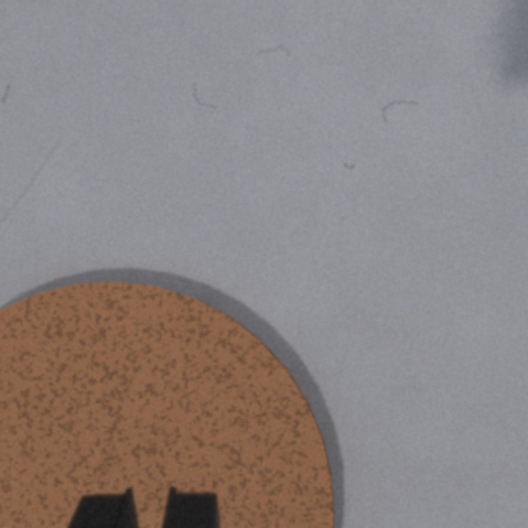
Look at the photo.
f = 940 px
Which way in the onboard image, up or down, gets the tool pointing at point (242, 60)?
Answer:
up
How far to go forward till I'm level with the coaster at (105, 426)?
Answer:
7.9 centimeters
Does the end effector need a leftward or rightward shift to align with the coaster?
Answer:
left
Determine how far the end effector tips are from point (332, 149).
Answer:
11.6 centimeters
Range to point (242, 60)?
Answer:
20.6 centimeters
